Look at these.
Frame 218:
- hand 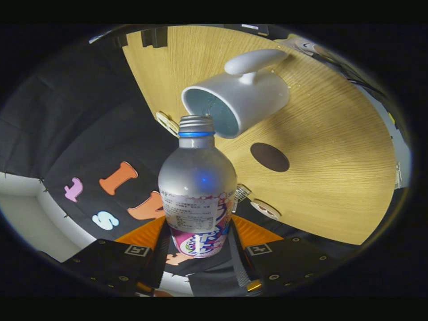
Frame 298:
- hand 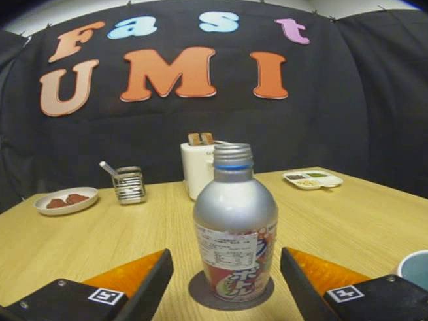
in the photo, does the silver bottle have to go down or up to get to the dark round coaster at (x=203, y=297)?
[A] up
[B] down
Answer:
[B] down
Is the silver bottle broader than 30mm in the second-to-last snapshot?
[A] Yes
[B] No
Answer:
[A] Yes
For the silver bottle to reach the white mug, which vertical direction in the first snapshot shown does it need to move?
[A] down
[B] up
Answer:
[B] up
